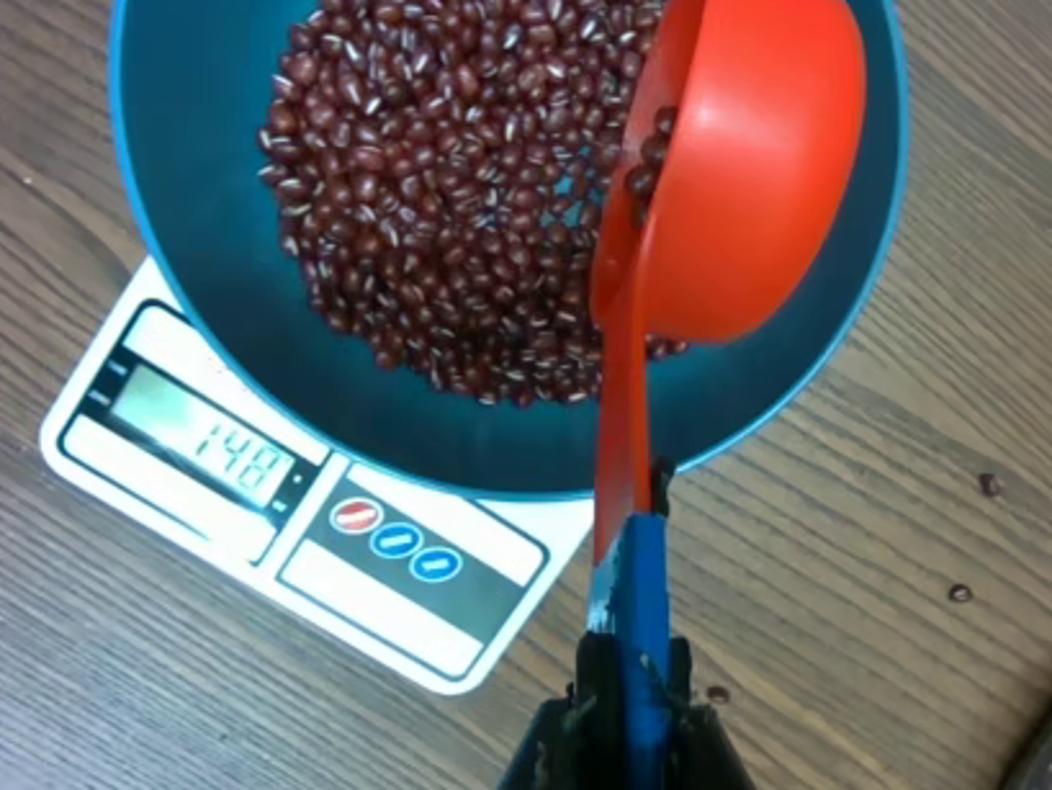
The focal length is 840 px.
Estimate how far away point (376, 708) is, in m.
0.283
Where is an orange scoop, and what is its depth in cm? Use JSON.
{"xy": [754, 63], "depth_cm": 13.8}
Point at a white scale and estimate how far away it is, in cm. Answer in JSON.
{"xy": [417, 569], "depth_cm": 26.3}
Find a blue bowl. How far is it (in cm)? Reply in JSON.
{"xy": [201, 32], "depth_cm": 18.0}
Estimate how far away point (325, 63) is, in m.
0.208
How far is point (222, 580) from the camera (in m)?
0.270
